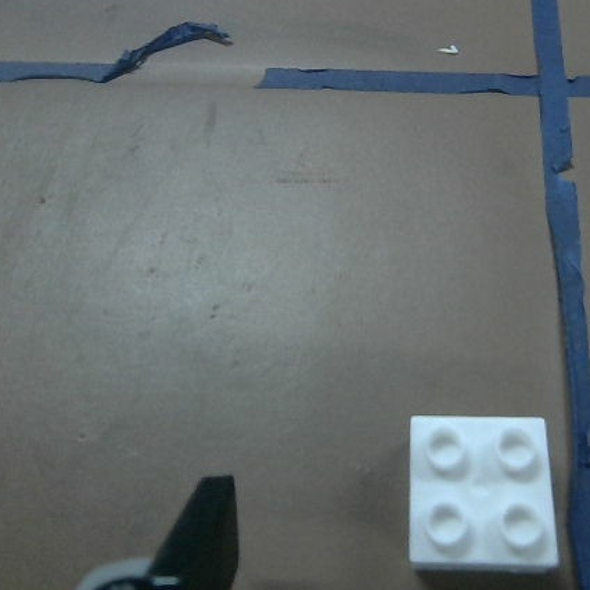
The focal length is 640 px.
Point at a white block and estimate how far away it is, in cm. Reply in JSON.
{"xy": [481, 496], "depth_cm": 14.4}
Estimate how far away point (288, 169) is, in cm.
21.8
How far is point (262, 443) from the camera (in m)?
0.173
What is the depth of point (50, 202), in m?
0.215
